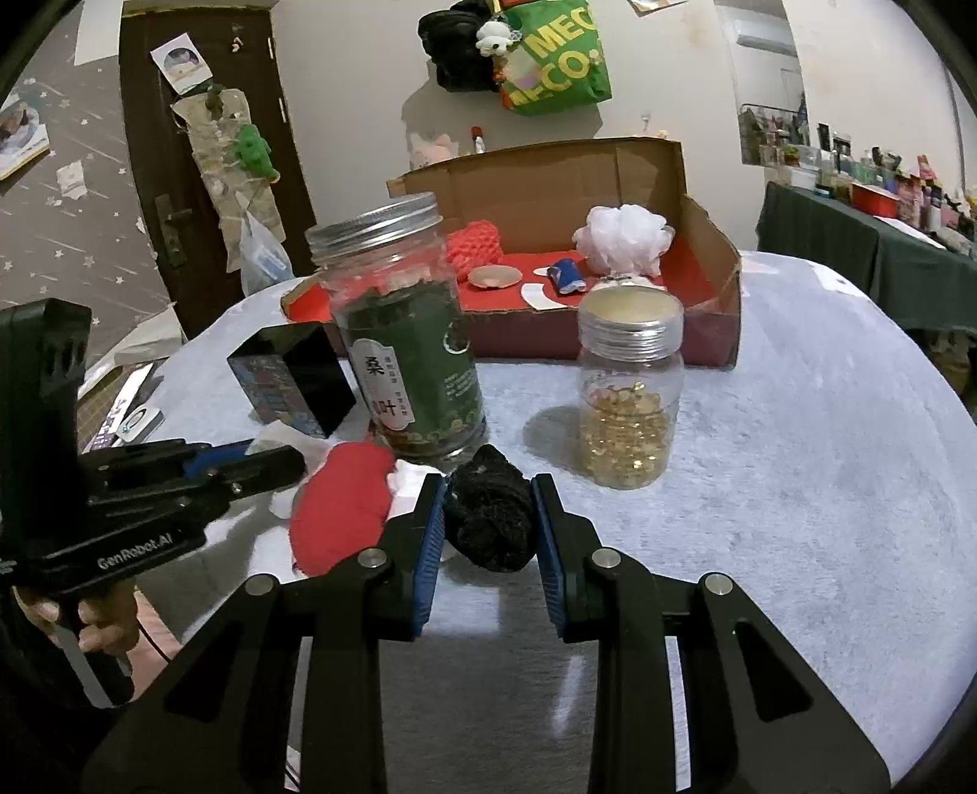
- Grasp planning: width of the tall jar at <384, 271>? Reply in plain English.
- Something like 5.1cm.
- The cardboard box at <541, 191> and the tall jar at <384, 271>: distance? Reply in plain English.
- It comes to 35.6cm.
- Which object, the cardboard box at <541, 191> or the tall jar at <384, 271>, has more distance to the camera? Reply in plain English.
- I think the cardboard box.
